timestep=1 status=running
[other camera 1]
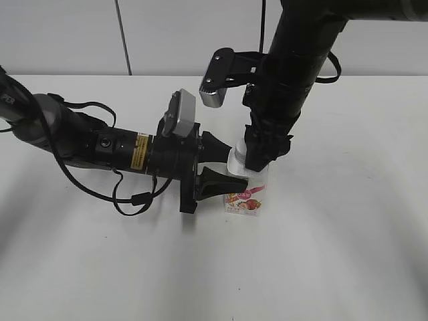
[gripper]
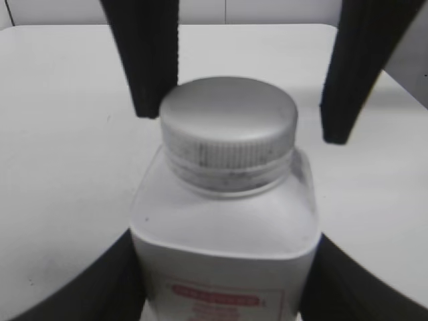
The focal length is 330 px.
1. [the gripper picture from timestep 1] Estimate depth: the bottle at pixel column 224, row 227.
about 8.2 centimetres
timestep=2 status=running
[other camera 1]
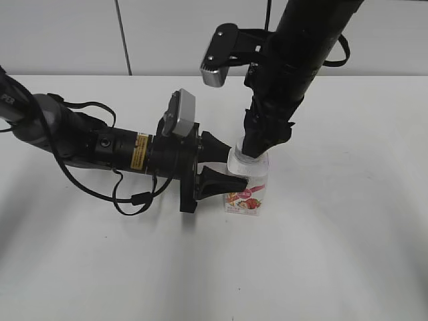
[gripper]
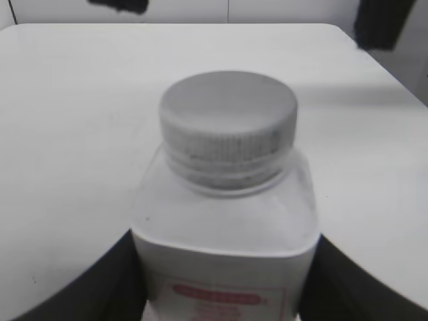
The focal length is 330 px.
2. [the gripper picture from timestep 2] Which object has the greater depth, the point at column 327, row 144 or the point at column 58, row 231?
the point at column 327, row 144
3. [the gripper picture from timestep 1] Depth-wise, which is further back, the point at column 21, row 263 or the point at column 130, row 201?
the point at column 130, row 201
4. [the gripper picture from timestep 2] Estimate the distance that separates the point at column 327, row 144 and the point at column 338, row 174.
about 3.7 centimetres
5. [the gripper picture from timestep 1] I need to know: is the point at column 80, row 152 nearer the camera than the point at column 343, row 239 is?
nope
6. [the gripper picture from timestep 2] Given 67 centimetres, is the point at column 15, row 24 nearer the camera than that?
yep
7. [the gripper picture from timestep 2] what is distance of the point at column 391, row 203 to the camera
about 20.8 centimetres
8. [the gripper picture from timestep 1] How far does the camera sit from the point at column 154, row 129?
about 27.8 centimetres
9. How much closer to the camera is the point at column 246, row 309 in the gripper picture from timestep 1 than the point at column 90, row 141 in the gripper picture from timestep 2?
17.3 centimetres
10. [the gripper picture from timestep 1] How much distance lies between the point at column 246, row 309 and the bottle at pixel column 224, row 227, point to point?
about 2.6 centimetres
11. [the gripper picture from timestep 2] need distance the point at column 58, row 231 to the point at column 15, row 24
about 48.9 centimetres
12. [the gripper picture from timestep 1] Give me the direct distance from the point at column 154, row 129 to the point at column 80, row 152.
about 6.1 centimetres
